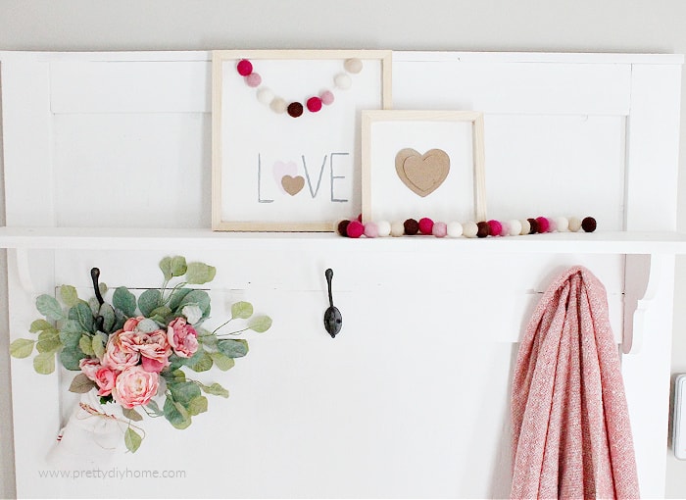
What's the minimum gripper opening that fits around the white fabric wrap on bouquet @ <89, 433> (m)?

I'd estimate 0.084 metres.

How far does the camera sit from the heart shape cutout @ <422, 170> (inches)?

The heart shape cutout @ <422, 170> sits about 55.7 inches away.

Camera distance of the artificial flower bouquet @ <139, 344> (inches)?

Approximately 54.9 inches.

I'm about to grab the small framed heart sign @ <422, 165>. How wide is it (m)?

I'd put it at 0.169 metres.

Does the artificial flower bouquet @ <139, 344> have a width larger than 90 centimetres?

no

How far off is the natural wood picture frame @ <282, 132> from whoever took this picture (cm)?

I'd estimate 144.3 centimetres.

